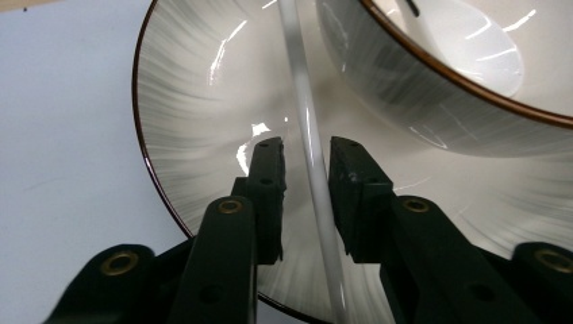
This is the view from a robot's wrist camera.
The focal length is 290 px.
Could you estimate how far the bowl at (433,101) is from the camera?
Approximately 2.7 in
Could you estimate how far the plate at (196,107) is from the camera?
Approximately 4.8 in
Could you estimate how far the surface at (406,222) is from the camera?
Approximately 2.5 in
